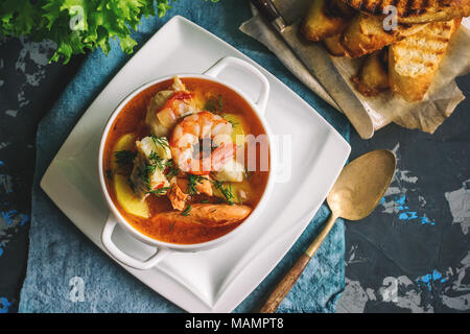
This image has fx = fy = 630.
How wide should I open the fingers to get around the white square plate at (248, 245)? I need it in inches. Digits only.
8.8
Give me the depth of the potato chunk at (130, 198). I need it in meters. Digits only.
0.503
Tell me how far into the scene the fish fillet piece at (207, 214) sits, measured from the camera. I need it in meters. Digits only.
0.498
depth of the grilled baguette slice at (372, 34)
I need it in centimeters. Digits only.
55.7
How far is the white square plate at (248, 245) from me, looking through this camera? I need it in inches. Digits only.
22.7
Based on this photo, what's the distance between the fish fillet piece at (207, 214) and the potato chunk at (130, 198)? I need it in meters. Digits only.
0.063
